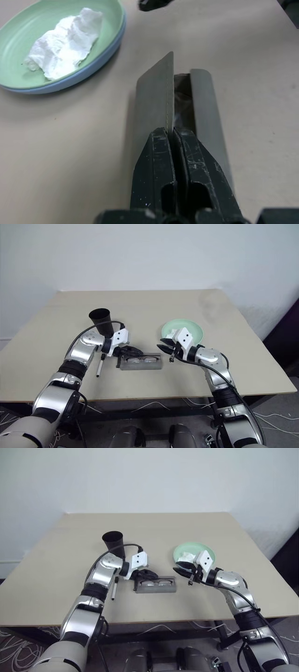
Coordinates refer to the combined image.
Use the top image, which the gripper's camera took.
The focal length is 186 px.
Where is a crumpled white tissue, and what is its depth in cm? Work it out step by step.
Location: (63, 44)
Endpoints: (40, 68), (102, 15)
Size in the image = √((102 − 40)² + (68 − 15)²) = 82 px
Physical size ≈ 9.9 cm
Depth = focal length × physical size ÷ size in the image = 186 × 9.9 ÷ 82 = 22.5 cm
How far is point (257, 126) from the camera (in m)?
0.154
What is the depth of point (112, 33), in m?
0.236
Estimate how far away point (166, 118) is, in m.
0.111
